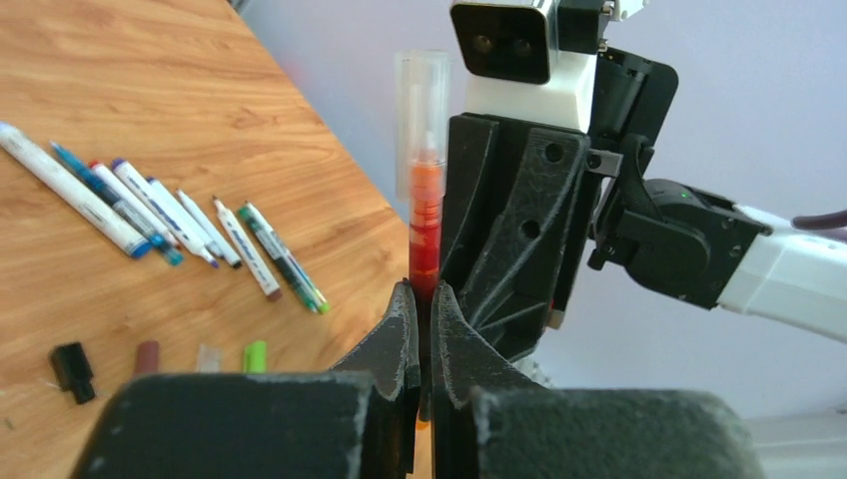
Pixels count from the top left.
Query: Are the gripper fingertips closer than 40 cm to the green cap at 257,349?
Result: yes
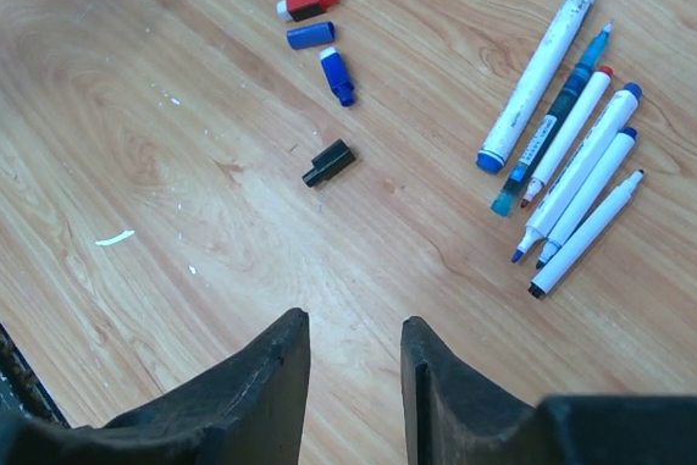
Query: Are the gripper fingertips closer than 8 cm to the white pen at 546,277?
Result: no
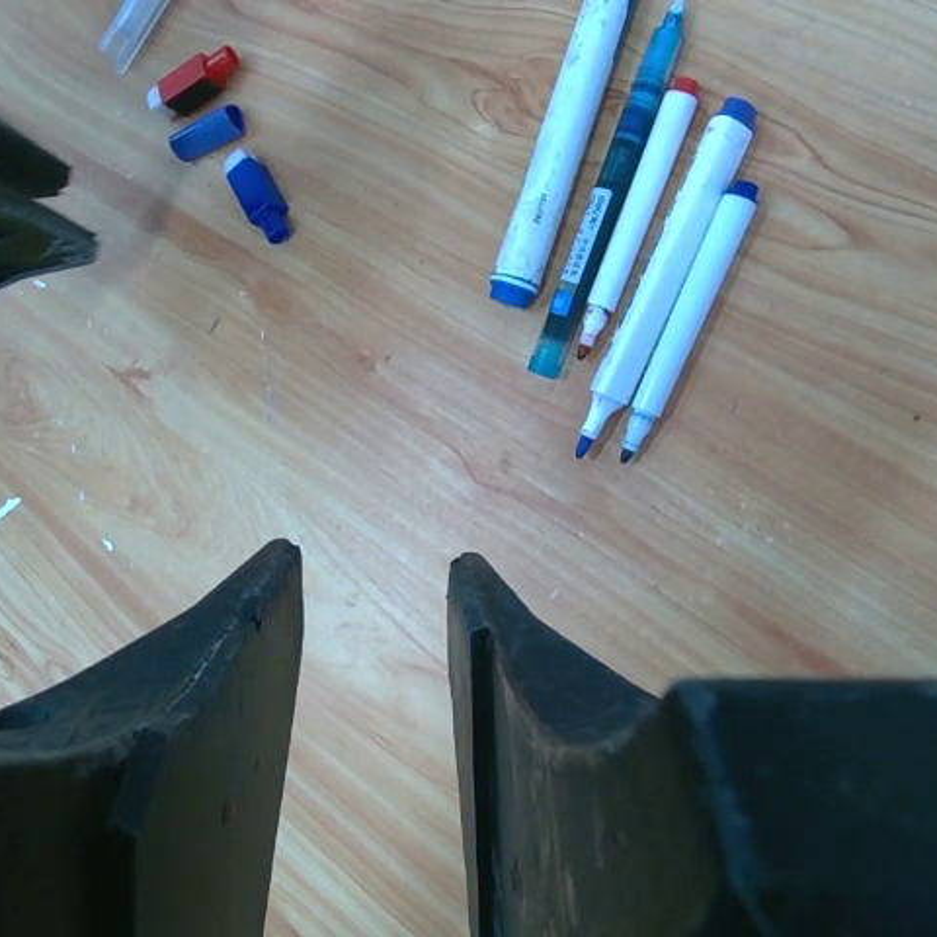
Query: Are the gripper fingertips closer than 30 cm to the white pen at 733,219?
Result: yes
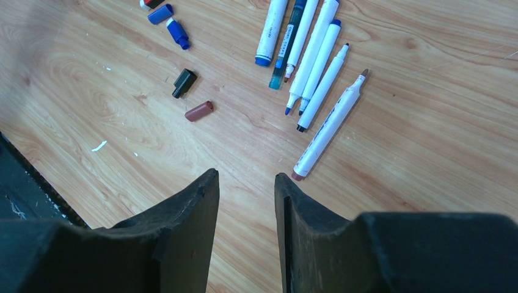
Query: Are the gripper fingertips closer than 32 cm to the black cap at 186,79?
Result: yes
